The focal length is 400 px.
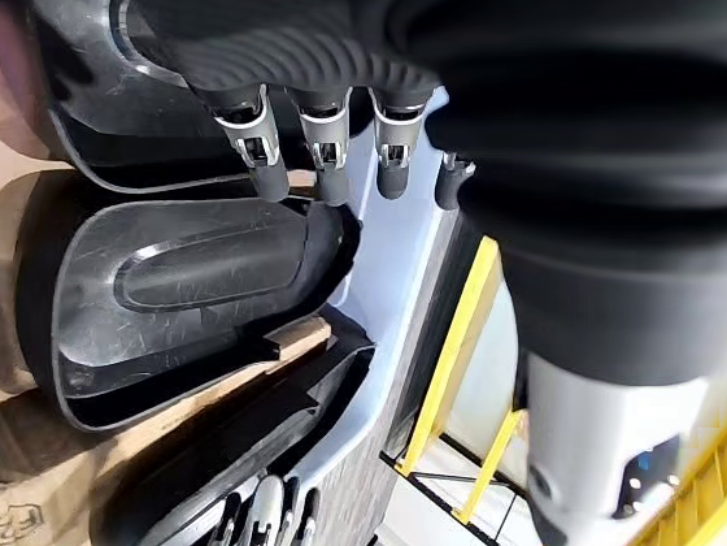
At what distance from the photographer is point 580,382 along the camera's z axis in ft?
0.201

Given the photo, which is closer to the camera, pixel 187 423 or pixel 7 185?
pixel 7 185

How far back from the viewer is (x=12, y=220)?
0.695 feet

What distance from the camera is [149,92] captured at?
0.789 ft

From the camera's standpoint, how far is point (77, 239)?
201 millimetres

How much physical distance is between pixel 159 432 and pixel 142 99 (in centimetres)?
22.6

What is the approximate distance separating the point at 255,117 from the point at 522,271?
0.103 m

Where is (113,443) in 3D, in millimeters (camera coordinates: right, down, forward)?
(-168, 115, 267)

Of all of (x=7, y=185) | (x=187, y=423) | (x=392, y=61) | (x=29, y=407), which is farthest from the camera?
(x=187, y=423)

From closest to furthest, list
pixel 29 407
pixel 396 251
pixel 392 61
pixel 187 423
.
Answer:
pixel 392 61 → pixel 29 407 → pixel 187 423 → pixel 396 251

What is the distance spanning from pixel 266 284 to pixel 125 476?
0.187 meters

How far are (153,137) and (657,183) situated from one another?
0.886 feet

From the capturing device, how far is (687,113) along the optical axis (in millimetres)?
44

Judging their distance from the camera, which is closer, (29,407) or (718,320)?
(718,320)

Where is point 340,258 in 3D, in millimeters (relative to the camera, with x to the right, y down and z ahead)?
(-27, -17, 472)

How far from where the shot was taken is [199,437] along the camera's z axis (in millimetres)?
324

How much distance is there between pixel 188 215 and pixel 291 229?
11.2 cm

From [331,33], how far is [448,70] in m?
0.025

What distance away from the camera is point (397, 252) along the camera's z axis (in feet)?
1.510

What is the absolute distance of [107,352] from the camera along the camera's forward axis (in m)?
0.274

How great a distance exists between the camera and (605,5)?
0.143ft

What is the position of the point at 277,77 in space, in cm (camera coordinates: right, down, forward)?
(-1.9, -4.3, 9.0)

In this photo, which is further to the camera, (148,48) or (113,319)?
(113,319)
